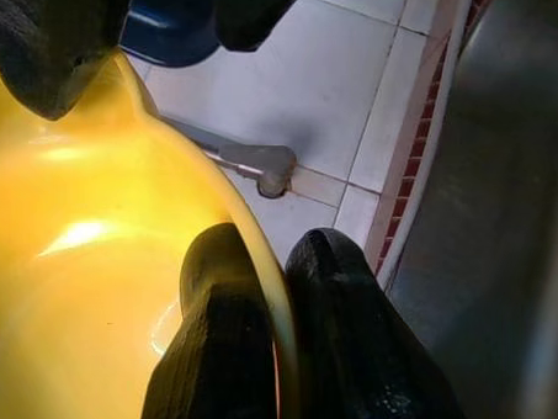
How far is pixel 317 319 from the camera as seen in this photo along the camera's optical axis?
7.0 cm

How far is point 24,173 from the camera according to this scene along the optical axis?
13.0cm

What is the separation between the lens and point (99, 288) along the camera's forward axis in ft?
0.449

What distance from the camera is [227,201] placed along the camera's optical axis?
8.3 centimetres

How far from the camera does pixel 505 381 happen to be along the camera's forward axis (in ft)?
1.330

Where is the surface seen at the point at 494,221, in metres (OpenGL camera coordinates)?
(0.188, -0.011, -0.442)

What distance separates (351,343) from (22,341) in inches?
4.41

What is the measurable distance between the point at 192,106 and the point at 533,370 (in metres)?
0.422

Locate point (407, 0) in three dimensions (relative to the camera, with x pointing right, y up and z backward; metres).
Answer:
(0.152, 0.248, -0.601)

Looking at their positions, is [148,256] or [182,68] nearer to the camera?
[148,256]

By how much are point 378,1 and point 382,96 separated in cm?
12.0

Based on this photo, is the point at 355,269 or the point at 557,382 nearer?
the point at 355,269

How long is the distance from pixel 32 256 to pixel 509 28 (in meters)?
0.447

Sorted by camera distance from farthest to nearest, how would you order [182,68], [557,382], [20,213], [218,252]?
[182,68], [557,382], [20,213], [218,252]

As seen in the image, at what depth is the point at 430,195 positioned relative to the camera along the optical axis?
0.443 m

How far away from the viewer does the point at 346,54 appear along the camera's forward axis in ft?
1.910

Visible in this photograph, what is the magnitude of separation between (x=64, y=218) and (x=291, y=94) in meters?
0.457

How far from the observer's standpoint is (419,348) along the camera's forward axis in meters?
0.067

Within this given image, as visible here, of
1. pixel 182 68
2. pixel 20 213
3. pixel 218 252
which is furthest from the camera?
pixel 182 68

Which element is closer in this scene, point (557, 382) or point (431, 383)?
point (431, 383)

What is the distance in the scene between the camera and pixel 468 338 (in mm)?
416

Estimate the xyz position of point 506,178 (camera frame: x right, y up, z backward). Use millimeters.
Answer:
(202, 28, -452)

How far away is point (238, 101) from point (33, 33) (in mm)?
489
